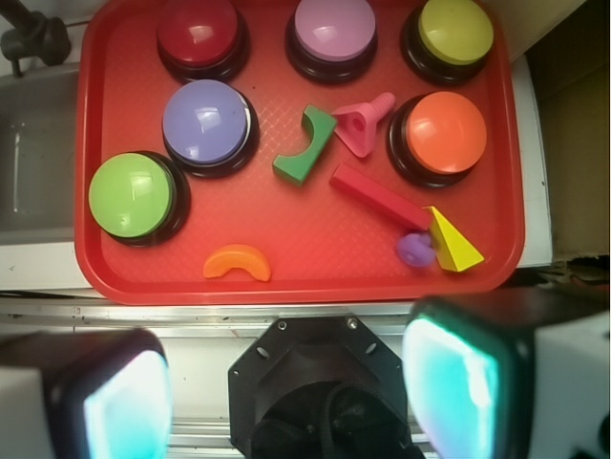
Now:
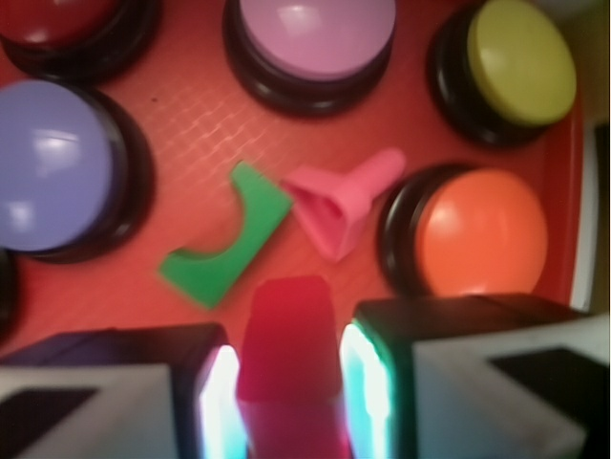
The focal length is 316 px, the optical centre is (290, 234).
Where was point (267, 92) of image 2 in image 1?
[314, 72]
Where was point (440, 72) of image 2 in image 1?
[408, 48]
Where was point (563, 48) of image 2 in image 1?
[480, 17]
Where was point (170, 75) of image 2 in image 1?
[260, 73]
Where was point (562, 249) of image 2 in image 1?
[507, 136]
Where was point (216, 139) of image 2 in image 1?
[289, 103]
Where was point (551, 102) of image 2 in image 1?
[475, 49]
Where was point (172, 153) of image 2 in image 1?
[267, 113]
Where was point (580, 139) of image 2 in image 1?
[507, 68]
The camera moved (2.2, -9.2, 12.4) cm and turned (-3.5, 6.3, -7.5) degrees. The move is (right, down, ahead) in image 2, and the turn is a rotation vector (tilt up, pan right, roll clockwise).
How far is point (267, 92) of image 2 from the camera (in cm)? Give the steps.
In image 1: (314, 72)
Lens distortion: small
Corrected for the turn = (314, 72) rotated by (3.5, -6.3, 7.5) degrees = (302, 50)
Disparity in y = 50 − 92 = -42 px
Pixels from centre = 50 − 234 = -184 px
Depth = (focal length × move down − pixels from centre × move ahead) ÷ disparity = (316 × (-9.2) − (-184) × 12.4) ÷ (-42) = (-2907.2 − (-2281.6)) ÷ (-42) = -625.6 ÷ (-42) = 14.9 cm
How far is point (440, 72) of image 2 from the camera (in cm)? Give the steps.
In image 1: (408, 48)
Lens distortion: too large to triangulate
Estimated depth ≈ 16.1 cm
